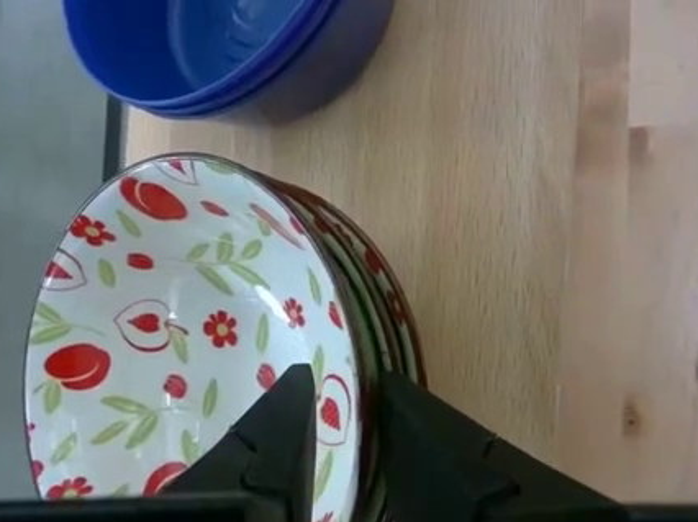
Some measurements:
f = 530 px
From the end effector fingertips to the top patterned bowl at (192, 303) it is 7 centimeters.
